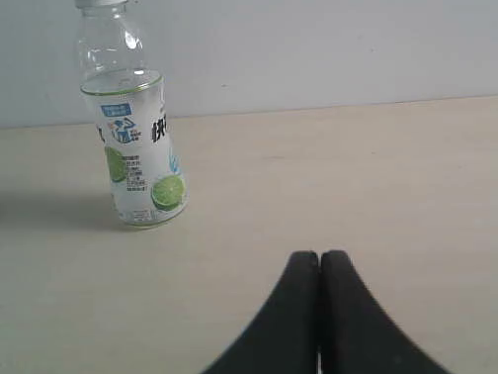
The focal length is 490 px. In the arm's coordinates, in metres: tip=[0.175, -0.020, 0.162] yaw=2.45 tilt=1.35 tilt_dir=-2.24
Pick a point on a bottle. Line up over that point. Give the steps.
Bottle: at (124, 92)
Going straight down, the gripper lands: below the image
Gap right in the image ≈ -0.159 m
Gap up in the image ≈ 0.272 m
Image right, in the arm's axes = (cos(yaw), sin(yaw)) = (cos(2.45), sin(2.45)) = (-0.770, 0.638)
Image up, in the arm's axes = (-sin(yaw), cos(yaw)) = (-0.638, -0.770)
Move = gap right × image right + gap up × image up = -0.159 × (-0.770, 0.638) + 0.272 × (-0.638, -0.770) = (-0.051, -0.311) m
New position = tip + move = (0.175, -0.020) + (-0.051, -0.311) = (0.124, -0.331) m
Length of the move = √((-0.051)² + (-0.311)²) = 0.315 m
Lined up before moving (within 0.02 m)? 0.315 ≥ 0.02, so no
